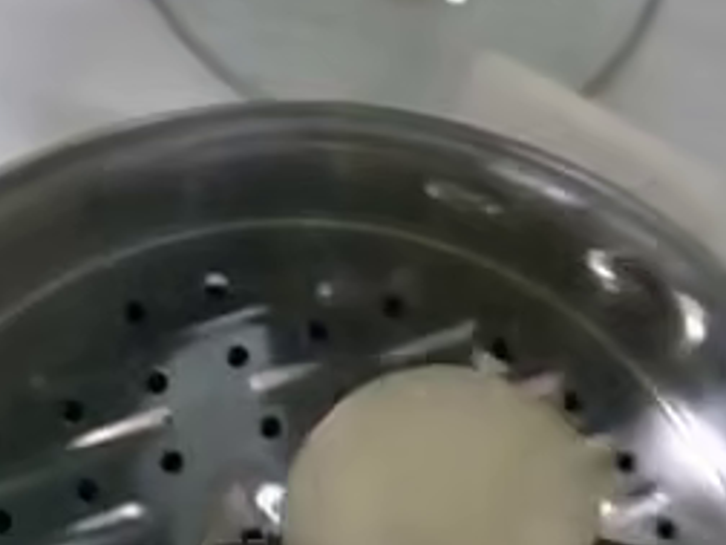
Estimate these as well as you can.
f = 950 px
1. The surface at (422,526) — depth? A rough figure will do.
about 21 cm
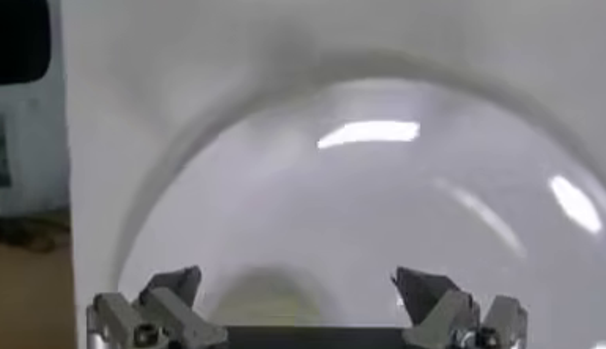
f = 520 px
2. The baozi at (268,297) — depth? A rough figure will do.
about 32 cm
